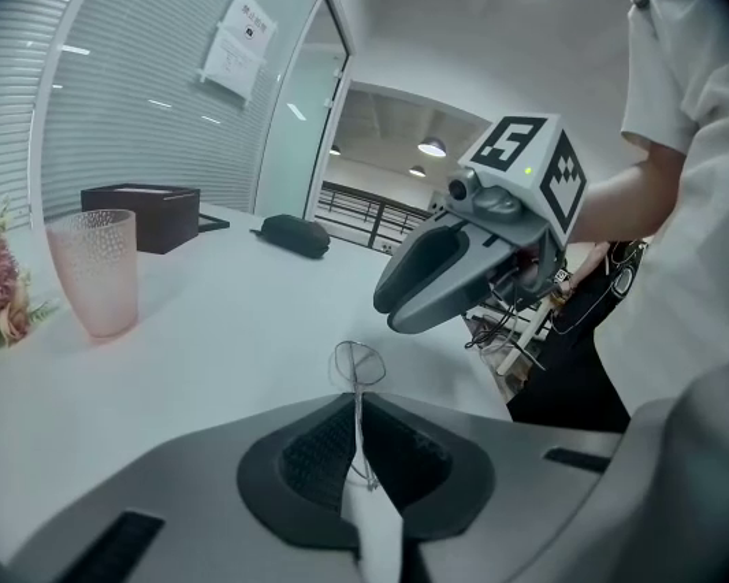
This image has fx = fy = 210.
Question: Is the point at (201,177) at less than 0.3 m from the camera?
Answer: no

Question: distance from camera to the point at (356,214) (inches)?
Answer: about 95.6 in

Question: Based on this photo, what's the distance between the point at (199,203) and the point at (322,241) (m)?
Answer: about 0.256 m

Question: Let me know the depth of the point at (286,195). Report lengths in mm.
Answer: about 1504 mm

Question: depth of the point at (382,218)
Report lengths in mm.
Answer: about 2250 mm

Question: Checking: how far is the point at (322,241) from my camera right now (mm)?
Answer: about 383 mm

